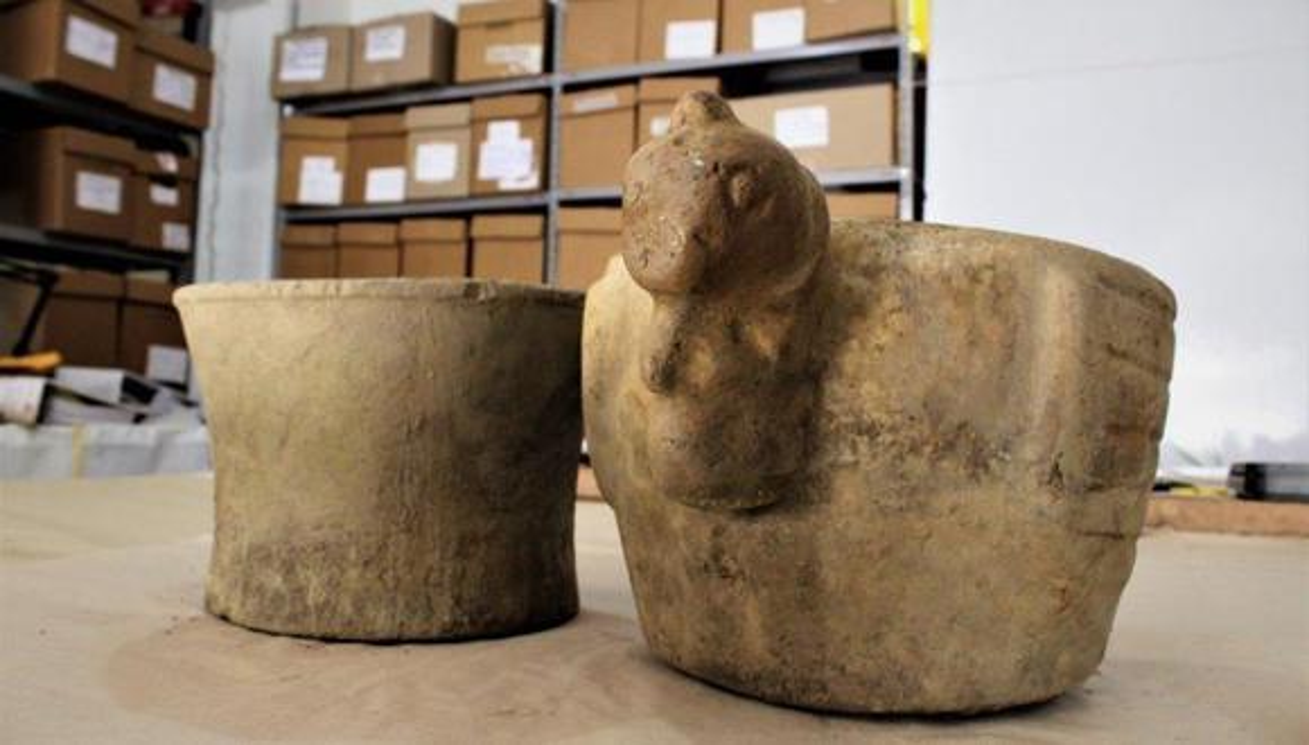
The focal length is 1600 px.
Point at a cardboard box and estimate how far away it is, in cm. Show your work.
Pixel: (829, 125)
Edge pixels: (736, 114), (894, 132)
Size in pixels = sqrt((894 - 736)**2 + (132 - 114)**2) = 159 px
Physical size ~ 36.0 cm
Depth = focal length * physical size / size in pixels = 1600 * 36.0 / 159 = 362.3 cm
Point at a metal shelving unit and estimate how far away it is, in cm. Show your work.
Pixel: (418, 95)
Edge pixels: (294, 109), (549, 82)
Size in pixels = sqrt((549 - 294)**2 + (109 - 82)**2) = 256 px
Physical size ~ 68.4 cm
Depth = focal length * physical size / size in pixels = 1600 * 68.4 / 256 = 427.5 cm
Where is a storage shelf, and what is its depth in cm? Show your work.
Pixel: (592, 75)
Edge pixels: (290, 107), (903, 39)
Size in pixels = sqrt((903 - 290)**2 + (107 - 39)**2) = 617 px
Physical size ~ 165.9 cm
Depth = focal length * physical size / size in pixels = 1600 * 165.9 / 617 = 430.2 cm
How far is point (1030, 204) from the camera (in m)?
3.620
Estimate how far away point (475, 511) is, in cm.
217.0
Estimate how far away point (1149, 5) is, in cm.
356.8
